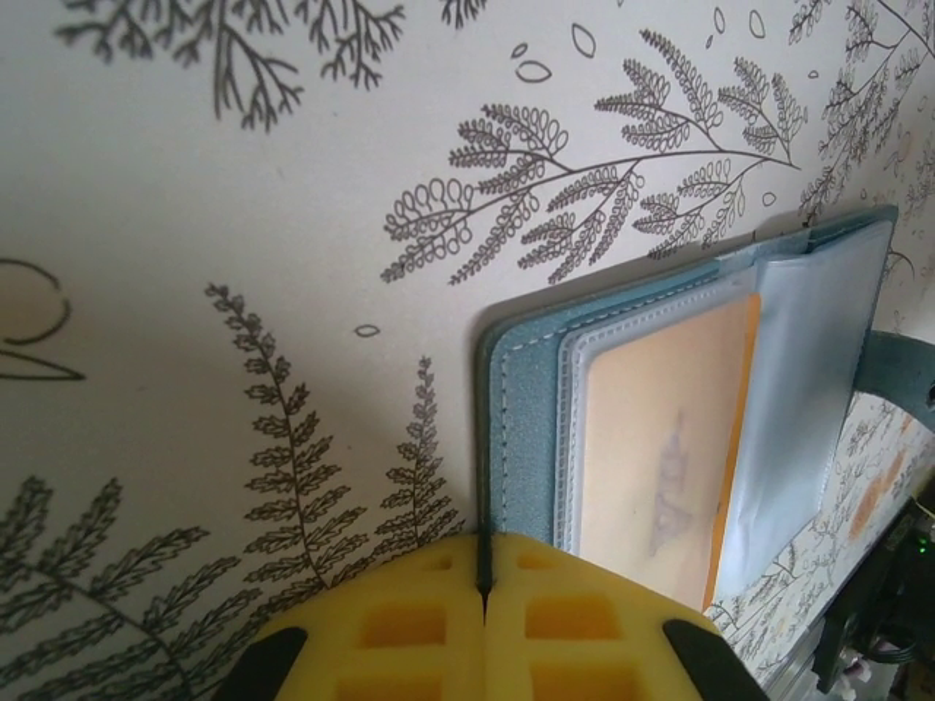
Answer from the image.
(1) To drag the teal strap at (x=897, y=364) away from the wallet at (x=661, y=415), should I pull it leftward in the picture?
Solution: No.
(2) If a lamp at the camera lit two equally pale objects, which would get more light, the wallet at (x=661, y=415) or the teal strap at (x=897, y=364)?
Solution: The wallet.
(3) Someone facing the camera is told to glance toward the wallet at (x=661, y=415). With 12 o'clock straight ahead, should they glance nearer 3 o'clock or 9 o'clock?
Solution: 9 o'clock.
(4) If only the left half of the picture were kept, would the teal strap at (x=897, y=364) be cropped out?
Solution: Yes.
